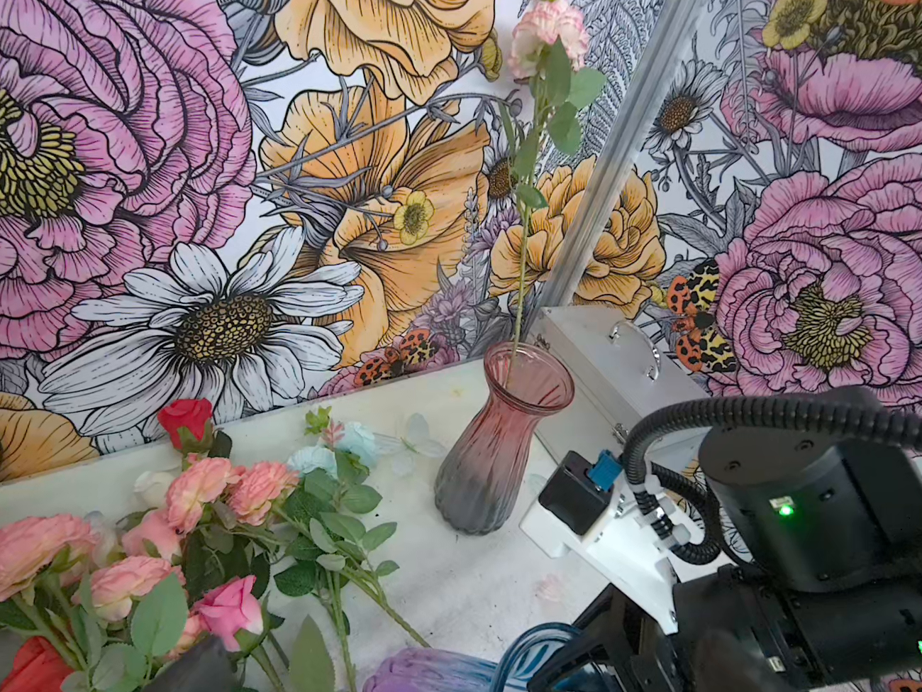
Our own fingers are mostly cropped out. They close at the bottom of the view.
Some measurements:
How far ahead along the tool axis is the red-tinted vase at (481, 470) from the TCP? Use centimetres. 38.3 cm
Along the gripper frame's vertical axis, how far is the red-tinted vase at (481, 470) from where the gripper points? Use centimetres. 22.8 cm down
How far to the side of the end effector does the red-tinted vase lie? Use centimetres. 1.4 cm to the right
